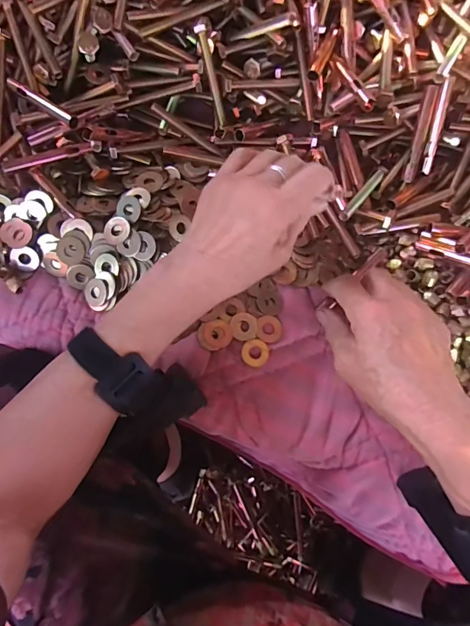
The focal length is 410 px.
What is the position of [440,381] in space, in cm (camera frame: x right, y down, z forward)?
(13.5, 4.4, 27.9)

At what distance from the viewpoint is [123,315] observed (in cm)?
27.5

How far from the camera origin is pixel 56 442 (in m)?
0.25

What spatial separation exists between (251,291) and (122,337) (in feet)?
0.47

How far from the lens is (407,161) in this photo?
0.39m

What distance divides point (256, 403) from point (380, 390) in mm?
104

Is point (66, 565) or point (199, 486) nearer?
point (66, 565)

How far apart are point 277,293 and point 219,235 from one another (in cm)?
11.7

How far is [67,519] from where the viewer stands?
0.31m

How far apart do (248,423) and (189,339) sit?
0.09 metres

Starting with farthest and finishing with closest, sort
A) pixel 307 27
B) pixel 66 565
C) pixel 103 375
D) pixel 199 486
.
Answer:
pixel 199 486, pixel 307 27, pixel 66 565, pixel 103 375

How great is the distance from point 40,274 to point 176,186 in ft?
0.48

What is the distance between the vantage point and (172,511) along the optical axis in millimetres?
368

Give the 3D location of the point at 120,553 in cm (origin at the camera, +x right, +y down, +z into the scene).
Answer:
(-9.4, 19.6, 33.4)

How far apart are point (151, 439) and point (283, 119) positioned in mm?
412

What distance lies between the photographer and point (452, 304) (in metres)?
0.37

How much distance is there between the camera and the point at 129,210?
0.35m

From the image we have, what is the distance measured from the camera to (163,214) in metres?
0.35

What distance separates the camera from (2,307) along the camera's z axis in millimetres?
336

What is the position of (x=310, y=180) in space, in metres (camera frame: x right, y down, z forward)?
(0.051, -0.091, 0.277)

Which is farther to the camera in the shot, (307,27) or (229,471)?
(229,471)

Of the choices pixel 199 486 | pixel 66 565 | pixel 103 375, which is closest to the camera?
pixel 103 375
